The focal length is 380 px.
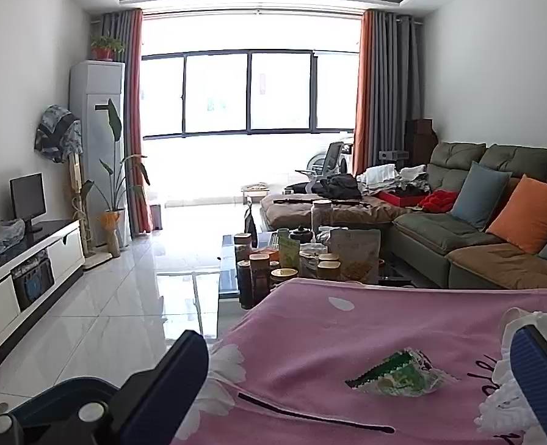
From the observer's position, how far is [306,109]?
4838 mm

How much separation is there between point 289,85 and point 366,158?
72.73 inches

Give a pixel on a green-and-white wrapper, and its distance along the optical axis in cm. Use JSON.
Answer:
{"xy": [401, 376], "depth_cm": 27.2}

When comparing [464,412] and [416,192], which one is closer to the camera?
[464,412]

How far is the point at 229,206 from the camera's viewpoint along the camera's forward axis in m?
4.65

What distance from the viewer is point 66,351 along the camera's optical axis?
1.57 m

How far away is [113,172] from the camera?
10.004 ft

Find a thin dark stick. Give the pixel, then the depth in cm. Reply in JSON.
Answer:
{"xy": [315, 414], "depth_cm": 24.2}

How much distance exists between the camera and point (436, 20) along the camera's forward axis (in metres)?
3.06

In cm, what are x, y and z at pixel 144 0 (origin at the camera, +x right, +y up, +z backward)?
(-131.0, 200.5, -291.5)

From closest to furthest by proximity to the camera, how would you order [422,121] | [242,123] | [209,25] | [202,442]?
[202,442]
[422,121]
[209,25]
[242,123]

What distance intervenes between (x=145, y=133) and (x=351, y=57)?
2.89 metres

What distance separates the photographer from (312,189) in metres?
3.27

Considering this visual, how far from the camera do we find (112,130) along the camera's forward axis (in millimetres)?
2978

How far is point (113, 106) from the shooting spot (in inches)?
113.32

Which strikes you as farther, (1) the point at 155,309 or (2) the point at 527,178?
(1) the point at 155,309

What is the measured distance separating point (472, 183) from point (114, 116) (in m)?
2.79

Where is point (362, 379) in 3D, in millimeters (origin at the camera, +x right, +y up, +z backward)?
(67, -126, -276)

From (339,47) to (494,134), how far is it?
2783mm
